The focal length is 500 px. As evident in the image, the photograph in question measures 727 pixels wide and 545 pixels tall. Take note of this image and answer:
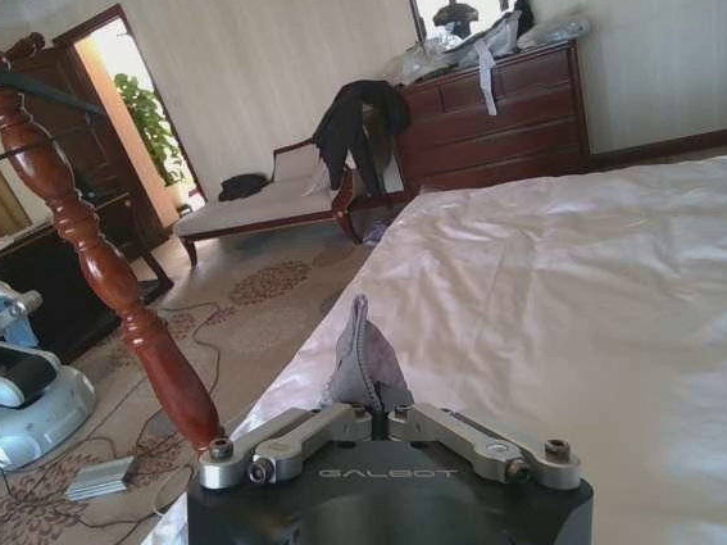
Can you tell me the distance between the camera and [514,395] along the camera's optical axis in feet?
2.704

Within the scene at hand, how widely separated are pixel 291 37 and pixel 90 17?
198.2cm

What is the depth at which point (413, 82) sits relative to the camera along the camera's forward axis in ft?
10.303

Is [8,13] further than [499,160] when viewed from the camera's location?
Yes

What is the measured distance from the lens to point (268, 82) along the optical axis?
156.87 inches

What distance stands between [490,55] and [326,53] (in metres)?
1.356

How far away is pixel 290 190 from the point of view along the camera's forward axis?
3.807 meters

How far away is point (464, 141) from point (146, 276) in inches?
116.19

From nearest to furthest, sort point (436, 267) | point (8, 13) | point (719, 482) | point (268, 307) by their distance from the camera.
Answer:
1. point (719, 482)
2. point (436, 267)
3. point (268, 307)
4. point (8, 13)

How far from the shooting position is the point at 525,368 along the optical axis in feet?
2.861

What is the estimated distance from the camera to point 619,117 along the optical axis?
3241 millimetres

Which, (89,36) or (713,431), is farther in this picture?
(89,36)

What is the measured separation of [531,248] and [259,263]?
275.3 cm

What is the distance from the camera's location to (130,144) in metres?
5.211

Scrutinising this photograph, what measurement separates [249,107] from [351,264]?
186.5 cm

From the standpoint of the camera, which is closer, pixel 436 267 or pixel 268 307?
pixel 436 267

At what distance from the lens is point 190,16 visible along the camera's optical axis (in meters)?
3.956

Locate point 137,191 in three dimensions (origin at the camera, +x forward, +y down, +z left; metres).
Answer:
(5.189, -0.848, 2.367)

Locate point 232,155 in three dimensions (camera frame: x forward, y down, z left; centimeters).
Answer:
(445.0, -103.9, 116.5)

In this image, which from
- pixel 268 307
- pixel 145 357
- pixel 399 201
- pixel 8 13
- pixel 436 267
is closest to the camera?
pixel 145 357

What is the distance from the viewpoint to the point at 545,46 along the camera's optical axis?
9.044ft

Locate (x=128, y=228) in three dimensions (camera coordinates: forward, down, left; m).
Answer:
(3.694, -0.327, 1.755)

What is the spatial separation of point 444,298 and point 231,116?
11.929ft
